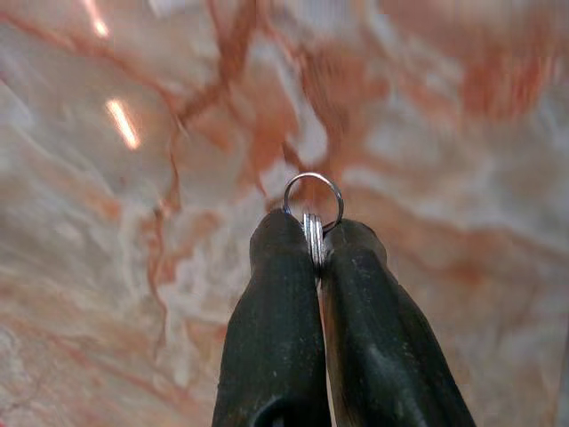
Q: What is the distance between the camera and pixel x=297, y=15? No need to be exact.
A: 17 cm
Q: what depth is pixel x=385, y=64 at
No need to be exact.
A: 18 cm
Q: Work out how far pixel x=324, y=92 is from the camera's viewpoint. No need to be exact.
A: 19 cm
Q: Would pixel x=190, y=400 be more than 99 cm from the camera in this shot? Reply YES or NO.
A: NO
